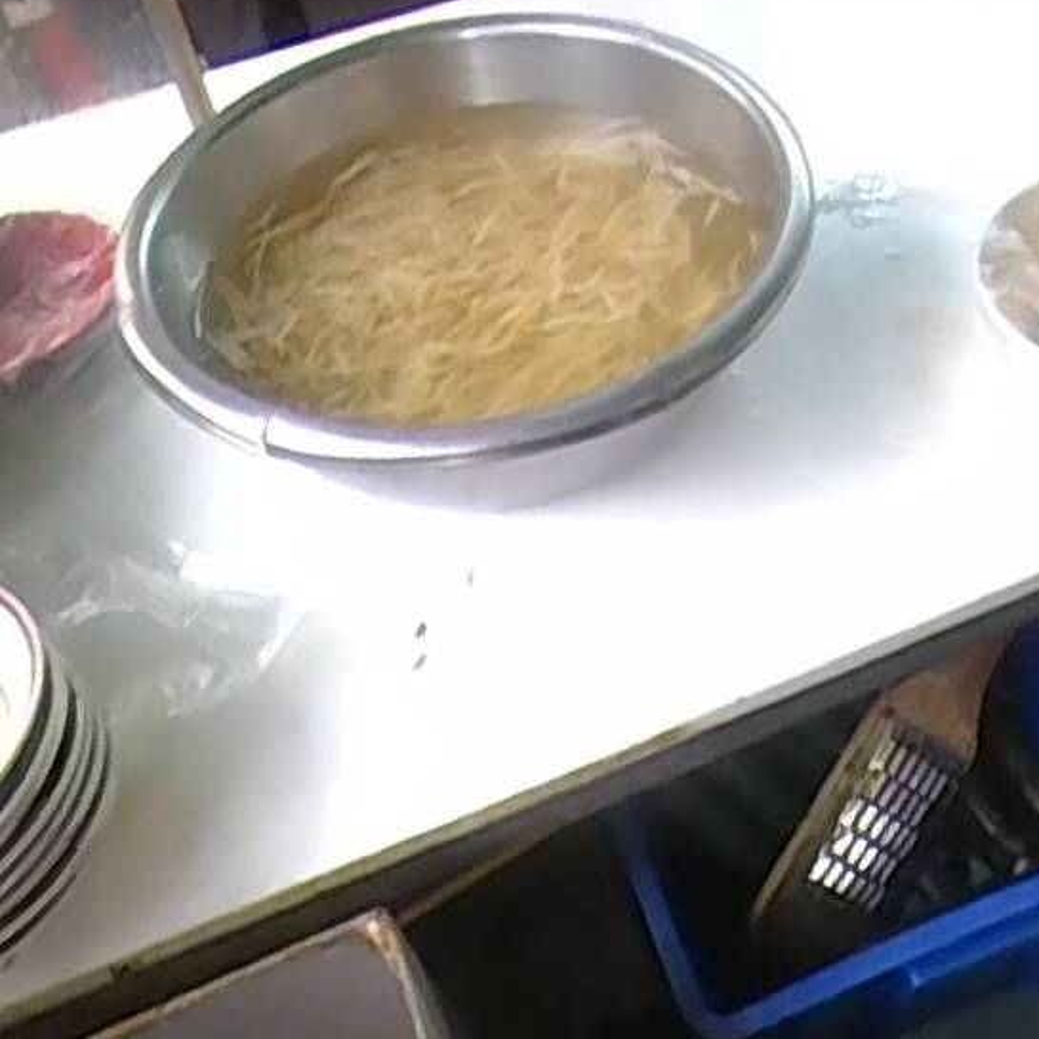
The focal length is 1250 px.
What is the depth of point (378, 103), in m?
0.66
